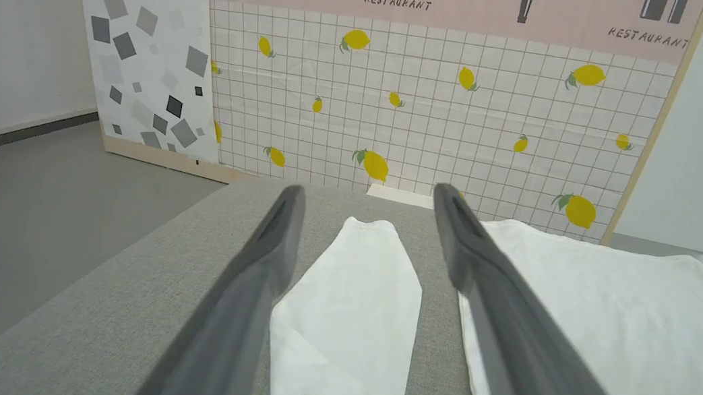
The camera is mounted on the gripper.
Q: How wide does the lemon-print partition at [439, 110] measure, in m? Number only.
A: 0.469
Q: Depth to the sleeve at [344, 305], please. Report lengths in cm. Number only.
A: 30.0
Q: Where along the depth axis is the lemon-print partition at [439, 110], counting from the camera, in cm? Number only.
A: 93.7
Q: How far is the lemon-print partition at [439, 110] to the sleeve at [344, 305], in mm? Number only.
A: 743
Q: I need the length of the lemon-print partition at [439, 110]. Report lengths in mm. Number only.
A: 1269
